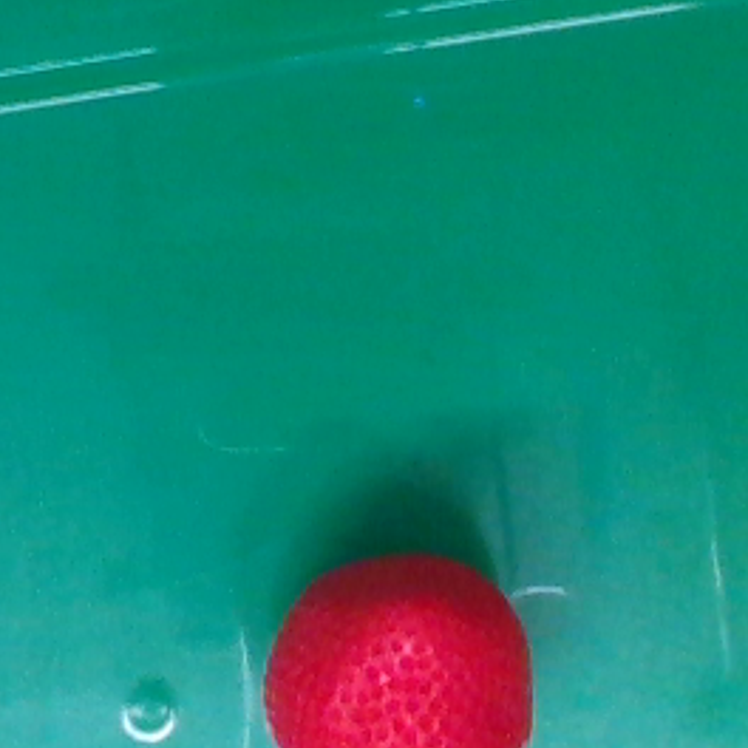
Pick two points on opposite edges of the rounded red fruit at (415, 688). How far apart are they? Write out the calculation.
True size ≈ 5.0 cm
Endpoints: (264, 688), (531, 688)
Size in the image = 531 - 264 = 267 px
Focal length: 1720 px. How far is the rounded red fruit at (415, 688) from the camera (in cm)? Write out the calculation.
Depth = focal length · true size / size in the image = 1720 · 5.0 / 267 = 32.2 cm
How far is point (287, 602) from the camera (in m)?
0.361
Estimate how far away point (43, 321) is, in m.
0.358
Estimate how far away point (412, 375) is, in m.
0.356
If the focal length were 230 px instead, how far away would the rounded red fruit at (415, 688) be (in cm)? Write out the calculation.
Depth = focal length · true size / size in the image = 230 · 5.0 / 267 = 4.3 cm
